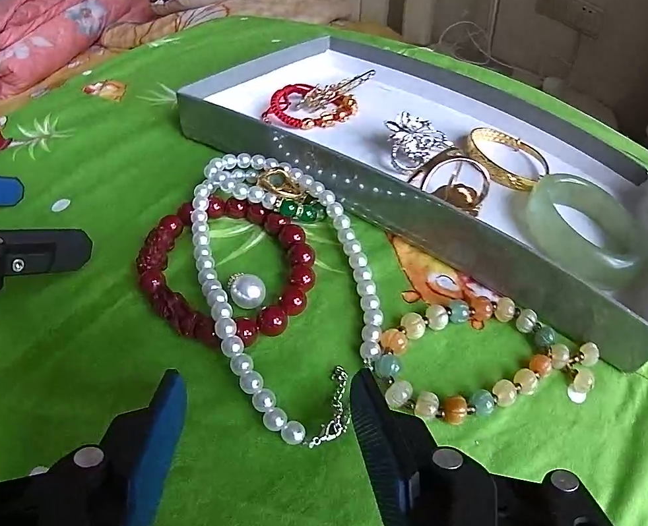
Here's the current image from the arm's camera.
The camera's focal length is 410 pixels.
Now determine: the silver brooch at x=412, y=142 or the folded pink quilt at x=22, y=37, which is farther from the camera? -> The folded pink quilt.
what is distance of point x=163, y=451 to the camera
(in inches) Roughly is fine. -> Looks like 3 inches.
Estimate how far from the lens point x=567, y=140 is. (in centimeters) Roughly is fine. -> Maybe 26 centimeters.
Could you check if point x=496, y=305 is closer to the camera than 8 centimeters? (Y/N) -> N
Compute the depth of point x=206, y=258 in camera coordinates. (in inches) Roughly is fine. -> Around 7 inches.
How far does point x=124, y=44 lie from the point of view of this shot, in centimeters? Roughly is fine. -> About 90 centimeters from the camera.
